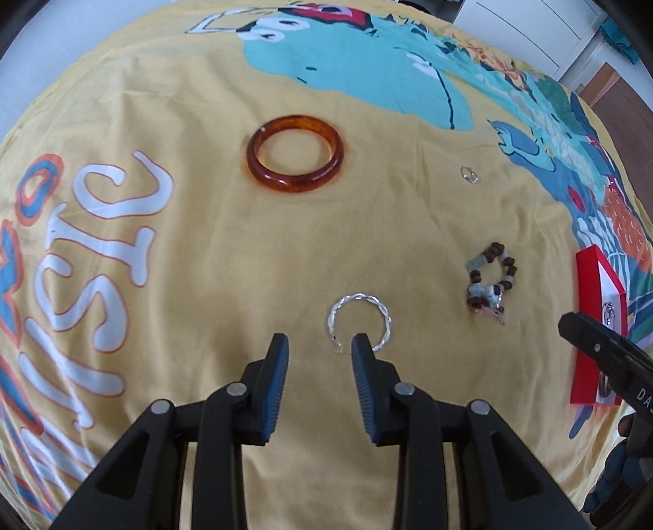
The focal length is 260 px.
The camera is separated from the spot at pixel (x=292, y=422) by 12.1 centimeters.
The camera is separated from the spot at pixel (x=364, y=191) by 18.2 centimeters.
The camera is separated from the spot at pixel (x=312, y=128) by 19.2 centimeters.
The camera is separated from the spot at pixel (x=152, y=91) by 17.4 centimeters.
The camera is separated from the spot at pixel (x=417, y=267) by 17.0 centimeters.
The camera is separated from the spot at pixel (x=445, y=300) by 16.7 centimeters.
